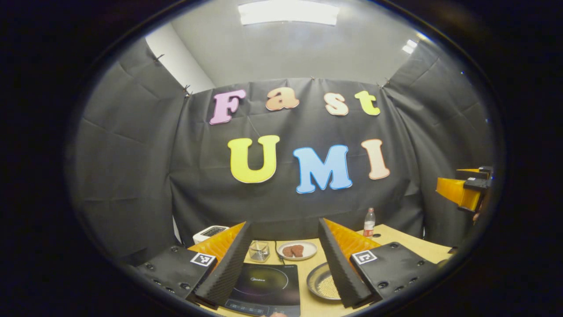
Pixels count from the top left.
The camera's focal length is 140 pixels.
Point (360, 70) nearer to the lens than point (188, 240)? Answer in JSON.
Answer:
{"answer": false}
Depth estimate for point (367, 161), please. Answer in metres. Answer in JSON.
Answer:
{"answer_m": 0.91}
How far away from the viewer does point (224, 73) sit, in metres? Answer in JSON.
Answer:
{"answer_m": 2.26}
